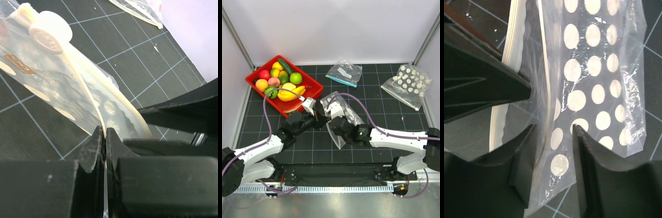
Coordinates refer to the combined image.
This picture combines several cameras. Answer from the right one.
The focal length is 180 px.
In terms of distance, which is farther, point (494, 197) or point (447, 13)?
point (447, 13)

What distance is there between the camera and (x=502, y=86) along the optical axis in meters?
0.113

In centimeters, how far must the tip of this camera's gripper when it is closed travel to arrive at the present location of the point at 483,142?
16.3

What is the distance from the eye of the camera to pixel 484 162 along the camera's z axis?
0.070 m

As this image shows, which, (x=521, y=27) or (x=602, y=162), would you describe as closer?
(x=602, y=162)

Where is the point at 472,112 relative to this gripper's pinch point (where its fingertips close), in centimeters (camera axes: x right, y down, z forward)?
(-5.2, -1.6, -3.4)

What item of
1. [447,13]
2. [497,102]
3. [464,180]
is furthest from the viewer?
[497,102]

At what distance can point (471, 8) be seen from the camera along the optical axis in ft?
0.951

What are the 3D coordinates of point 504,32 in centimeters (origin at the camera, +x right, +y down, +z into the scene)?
(-7.9, -12.5, 29.3)

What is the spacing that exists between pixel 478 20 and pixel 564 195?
313 millimetres

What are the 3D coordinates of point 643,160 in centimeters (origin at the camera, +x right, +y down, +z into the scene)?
(15.4, 8.8, 29.9)

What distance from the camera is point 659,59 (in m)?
0.326

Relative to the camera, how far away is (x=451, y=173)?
0.037 meters

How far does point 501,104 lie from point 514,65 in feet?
0.115

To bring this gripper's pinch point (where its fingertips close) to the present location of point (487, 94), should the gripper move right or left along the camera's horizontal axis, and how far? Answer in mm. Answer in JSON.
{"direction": "left", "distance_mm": 42}

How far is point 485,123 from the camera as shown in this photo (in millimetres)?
273

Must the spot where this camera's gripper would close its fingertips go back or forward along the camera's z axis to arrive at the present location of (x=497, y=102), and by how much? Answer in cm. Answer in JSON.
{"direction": "back", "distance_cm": 2.7}

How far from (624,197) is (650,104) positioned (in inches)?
12.25

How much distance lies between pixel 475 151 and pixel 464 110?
0.581ft

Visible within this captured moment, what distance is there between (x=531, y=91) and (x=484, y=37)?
8.29 inches

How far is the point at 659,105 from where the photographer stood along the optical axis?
31.5 cm

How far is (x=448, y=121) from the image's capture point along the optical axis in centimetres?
10.8

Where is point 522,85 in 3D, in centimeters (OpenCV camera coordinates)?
(-2.0, -1.5, 12.0)

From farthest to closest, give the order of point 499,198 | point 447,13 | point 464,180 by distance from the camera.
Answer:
point 447,13 > point 499,198 > point 464,180

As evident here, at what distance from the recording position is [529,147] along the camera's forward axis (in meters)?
0.108

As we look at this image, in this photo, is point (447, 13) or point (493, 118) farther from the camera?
point (493, 118)

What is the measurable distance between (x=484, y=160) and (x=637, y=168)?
0.059m
